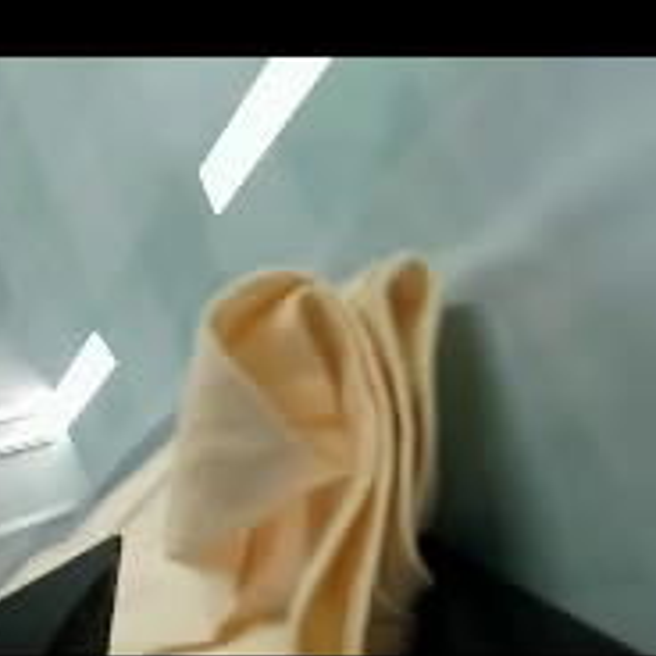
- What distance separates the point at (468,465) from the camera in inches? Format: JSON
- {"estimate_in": 5.6}
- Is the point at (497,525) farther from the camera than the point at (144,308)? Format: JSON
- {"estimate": false}
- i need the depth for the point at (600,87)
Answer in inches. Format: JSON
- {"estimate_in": 4.4}
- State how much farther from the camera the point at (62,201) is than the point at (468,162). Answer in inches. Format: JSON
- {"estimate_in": 4.2}
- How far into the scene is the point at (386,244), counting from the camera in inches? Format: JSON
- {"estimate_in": 5.7}
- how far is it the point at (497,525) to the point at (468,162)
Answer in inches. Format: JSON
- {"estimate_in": 2.4}
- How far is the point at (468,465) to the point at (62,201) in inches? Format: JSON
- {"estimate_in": 5.9}
